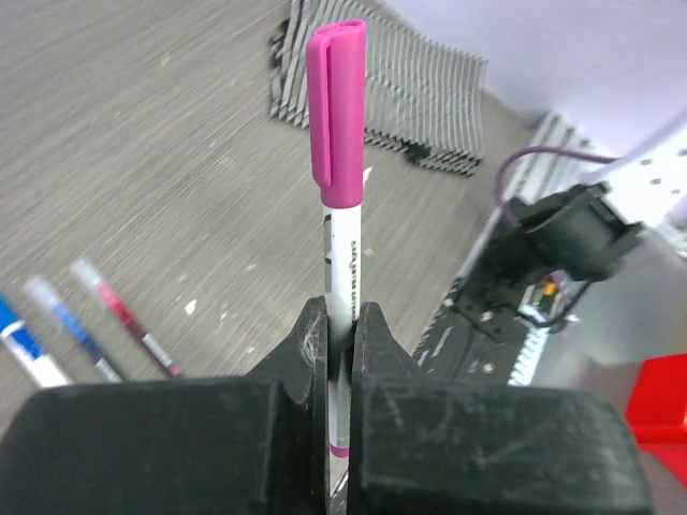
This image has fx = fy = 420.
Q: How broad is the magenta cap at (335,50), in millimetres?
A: 13 mm
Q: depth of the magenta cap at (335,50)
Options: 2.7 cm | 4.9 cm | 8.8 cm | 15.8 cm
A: 8.8 cm
